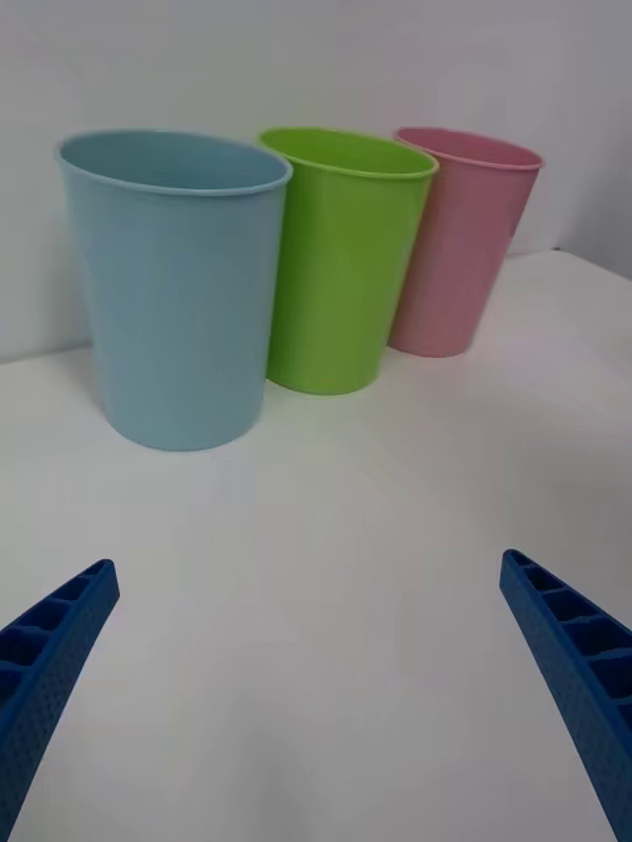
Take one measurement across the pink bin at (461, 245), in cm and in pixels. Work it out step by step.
Real size ~ 25.7 cm
Opposite edges: (463, 351), (469, 133)
Size in the image = sqrt((469 - 463)**2 + (351 - 133)**2) = 218 px
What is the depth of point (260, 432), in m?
0.469
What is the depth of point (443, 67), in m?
0.580
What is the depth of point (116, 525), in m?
0.361
